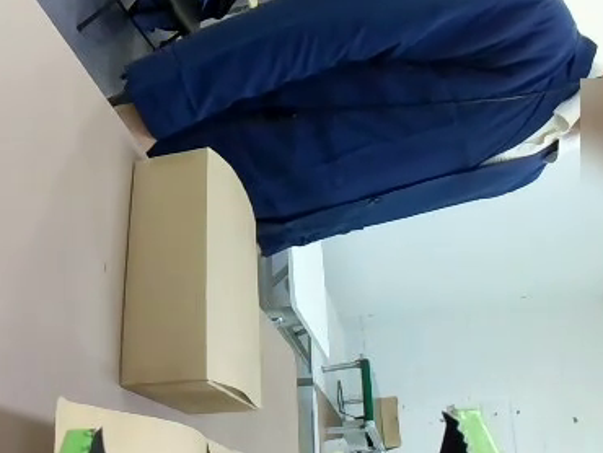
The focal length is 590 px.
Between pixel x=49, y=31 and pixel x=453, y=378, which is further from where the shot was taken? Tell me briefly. The farther one is pixel x=453, y=378.
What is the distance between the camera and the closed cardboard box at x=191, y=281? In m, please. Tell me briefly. It's roughly 0.5 meters from the lens.
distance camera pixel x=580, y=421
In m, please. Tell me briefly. That's 3.6 meters.
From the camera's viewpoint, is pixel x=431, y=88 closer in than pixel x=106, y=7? yes
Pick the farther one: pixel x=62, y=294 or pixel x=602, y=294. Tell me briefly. Pixel x=602, y=294, it's more distant.
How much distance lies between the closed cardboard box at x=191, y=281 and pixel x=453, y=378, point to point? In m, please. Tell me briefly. Roughly 3.8 meters in a straight line.
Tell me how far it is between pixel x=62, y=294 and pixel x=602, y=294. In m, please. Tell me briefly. roughly 4.3 meters
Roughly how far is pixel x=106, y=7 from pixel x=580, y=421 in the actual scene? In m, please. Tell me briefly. About 3.7 meters apart.
